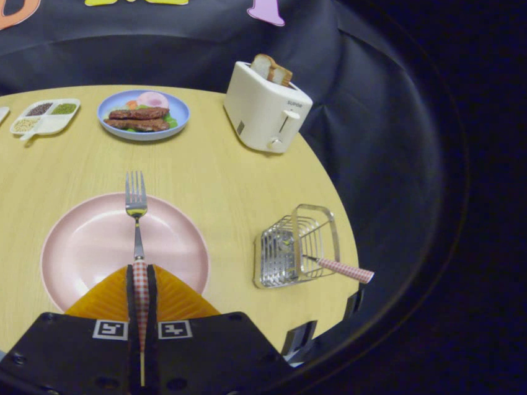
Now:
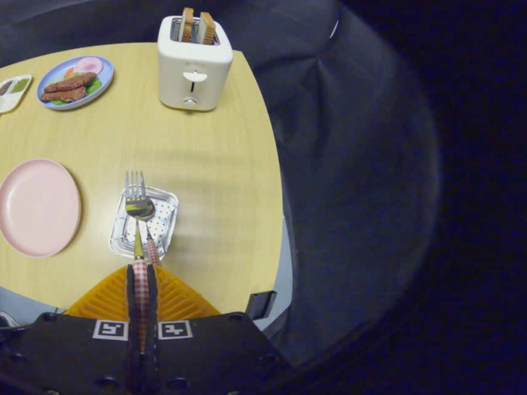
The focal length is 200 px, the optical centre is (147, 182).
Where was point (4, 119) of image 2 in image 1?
[43, 143]
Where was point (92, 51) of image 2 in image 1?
[146, 88]
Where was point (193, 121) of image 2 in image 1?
[273, 164]
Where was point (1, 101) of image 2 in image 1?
[38, 121]
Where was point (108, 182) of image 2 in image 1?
[224, 224]
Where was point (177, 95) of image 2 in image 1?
[266, 135]
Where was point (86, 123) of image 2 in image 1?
[172, 158]
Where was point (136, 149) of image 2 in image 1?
[239, 188]
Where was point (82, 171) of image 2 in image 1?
[186, 213]
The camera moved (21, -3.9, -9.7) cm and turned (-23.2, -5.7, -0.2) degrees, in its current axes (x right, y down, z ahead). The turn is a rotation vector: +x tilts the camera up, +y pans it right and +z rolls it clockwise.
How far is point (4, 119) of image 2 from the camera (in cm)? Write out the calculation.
Match in image 1: (43, 143)
Lens distortion: too large to triangulate
Estimated depth ≈ 41.6 cm
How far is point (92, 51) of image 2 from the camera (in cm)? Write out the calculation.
Match in image 1: (146, 88)
Lens distortion: too large to triangulate
Estimated depth ≈ 46.2 cm
